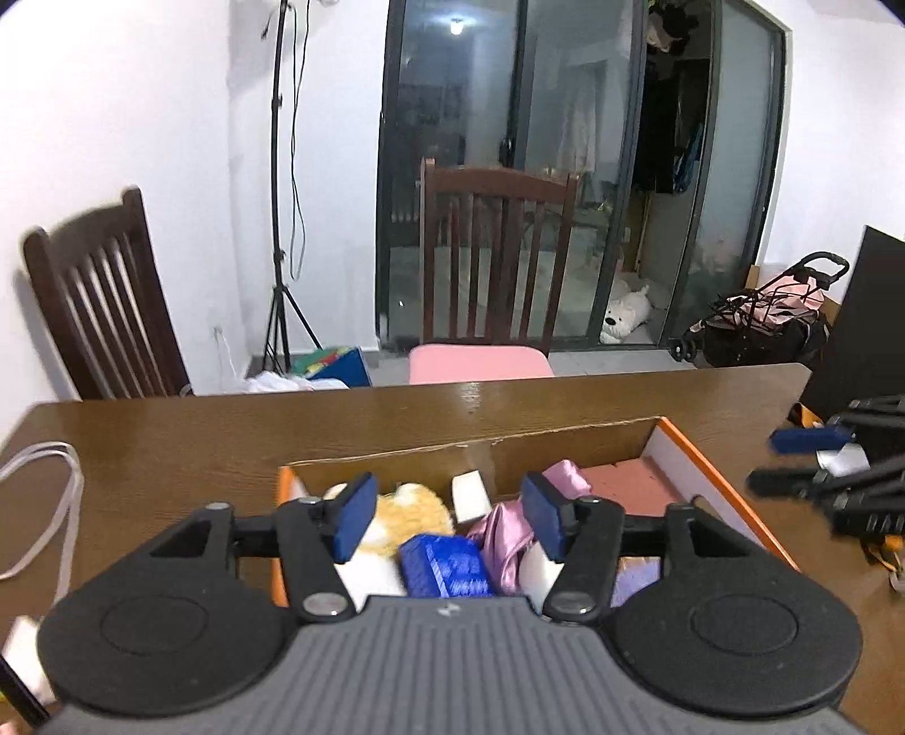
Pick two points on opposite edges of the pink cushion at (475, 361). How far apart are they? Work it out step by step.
Real size ≈ 36.6 cm
Endpoints: (410, 365), (546, 358)
Apparent size = √((546 - 410)² + (365 - 358)²) = 136 px
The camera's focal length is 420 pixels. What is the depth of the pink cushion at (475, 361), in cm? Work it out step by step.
Distance = focal length × real size / apparent size = 420 × 36.6 / 136 = 113.0 cm
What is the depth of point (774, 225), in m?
1.955
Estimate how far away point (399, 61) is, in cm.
133.8
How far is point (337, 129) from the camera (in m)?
1.375
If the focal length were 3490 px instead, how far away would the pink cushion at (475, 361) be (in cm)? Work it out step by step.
Distance = focal length × real size / apparent size = 3490 × 36.6 / 136 = 939.2 cm
